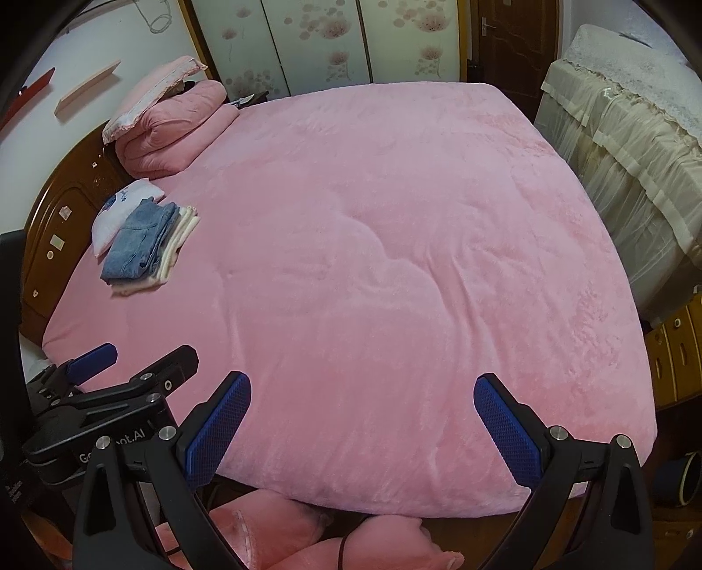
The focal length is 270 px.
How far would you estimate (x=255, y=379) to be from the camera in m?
0.497

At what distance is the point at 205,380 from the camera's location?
494mm

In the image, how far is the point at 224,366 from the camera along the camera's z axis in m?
0.509

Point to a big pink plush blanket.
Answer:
(373, 246)
